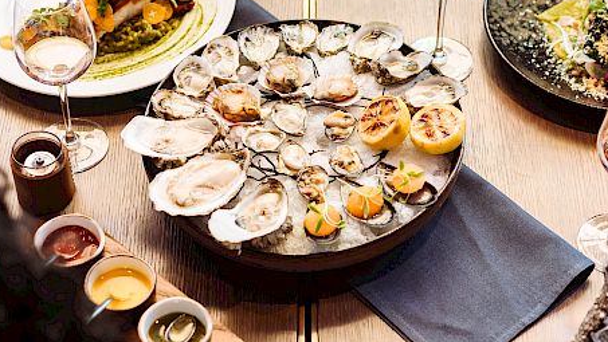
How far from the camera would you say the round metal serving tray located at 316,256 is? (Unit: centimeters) 147.1 cm
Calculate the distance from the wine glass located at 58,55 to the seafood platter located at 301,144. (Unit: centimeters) 28.4 cm
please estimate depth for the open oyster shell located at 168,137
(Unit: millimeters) 1577 mm
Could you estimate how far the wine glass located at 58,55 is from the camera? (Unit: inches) 64.7 in
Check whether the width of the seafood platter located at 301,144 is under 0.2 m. nope
